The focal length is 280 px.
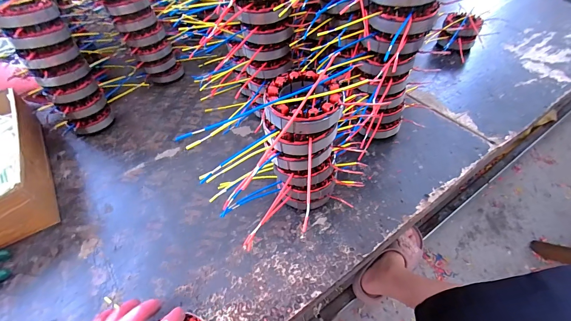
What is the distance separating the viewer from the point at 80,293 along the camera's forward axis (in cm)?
35.5

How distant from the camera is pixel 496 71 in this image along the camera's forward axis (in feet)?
2.09

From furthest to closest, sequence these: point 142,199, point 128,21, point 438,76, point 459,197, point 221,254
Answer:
1. point 459,197
2. point 438,76
3. point 128,21
4. point 142,199
5. point 221,254

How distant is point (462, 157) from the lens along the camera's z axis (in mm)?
469

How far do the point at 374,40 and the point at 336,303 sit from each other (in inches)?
23.94

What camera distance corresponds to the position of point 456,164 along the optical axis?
1.515 feet

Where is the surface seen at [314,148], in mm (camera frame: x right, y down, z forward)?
(33, -13, 313)

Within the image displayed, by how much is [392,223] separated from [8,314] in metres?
0.51

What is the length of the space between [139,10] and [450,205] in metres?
0.97

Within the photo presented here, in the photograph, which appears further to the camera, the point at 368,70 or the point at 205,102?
the point at 205,102

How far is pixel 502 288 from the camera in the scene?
434mm

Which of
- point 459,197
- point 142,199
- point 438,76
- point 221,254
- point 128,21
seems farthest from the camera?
point 459,197

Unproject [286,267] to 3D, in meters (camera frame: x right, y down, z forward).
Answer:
(0.001, 0.142, 0.367)

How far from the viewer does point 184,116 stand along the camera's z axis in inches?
23.54

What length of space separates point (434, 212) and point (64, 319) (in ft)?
2.99

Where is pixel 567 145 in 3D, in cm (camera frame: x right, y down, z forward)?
(112.1, -6.0, 109.5)

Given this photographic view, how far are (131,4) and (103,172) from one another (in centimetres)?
33.8

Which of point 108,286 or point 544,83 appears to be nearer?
point 108,286

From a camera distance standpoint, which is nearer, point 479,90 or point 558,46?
point 479,90

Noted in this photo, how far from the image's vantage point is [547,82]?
0.59 m

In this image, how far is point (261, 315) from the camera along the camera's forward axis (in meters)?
0.33

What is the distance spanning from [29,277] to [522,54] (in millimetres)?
1065

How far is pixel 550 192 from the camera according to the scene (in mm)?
997
